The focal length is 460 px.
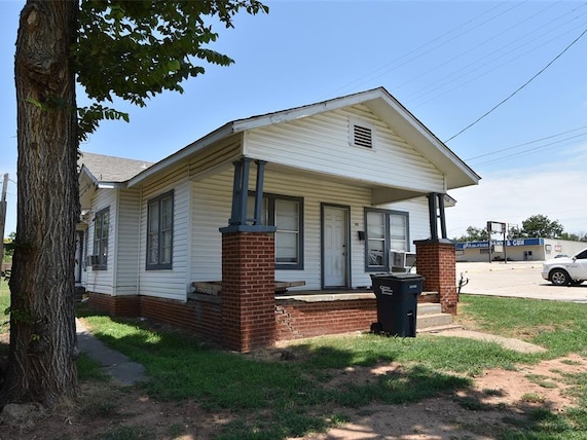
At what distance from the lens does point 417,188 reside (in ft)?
35.8

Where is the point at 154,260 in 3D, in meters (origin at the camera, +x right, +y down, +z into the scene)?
(-3.36, 0.98, 11.15)

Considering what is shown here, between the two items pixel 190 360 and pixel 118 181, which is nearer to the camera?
pixel 190 360

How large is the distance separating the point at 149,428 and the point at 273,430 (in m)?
1.12

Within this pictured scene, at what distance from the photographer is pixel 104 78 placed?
5123 mm

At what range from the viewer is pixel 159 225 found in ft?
36.0

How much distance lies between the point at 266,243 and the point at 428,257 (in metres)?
5.01

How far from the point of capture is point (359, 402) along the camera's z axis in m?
4.77

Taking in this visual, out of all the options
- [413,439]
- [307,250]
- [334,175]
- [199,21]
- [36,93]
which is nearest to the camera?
[413,439]

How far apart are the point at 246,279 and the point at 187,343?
1.71m

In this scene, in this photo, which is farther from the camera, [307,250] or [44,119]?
[307,250]

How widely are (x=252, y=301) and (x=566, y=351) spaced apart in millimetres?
5168

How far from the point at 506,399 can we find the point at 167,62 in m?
5.14

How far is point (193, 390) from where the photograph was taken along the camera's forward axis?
16.9ft

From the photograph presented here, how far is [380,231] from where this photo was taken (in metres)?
13.4

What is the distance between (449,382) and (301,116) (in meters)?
5.15

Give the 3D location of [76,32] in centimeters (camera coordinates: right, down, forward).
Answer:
(-235, -203, 499)

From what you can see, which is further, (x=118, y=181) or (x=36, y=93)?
(x=118, y=181)

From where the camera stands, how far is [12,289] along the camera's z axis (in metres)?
4.50

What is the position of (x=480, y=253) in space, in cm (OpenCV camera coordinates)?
(2740, 489, 6747)

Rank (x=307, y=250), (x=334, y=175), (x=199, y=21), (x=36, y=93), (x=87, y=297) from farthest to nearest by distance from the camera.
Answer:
(x=87, y=297) → (x=307, y=250) → (x=334, y=175) → (x=199, y=21) → (x=36, y=93)

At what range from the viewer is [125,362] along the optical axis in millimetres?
6763

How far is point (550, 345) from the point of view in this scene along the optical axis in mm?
7852
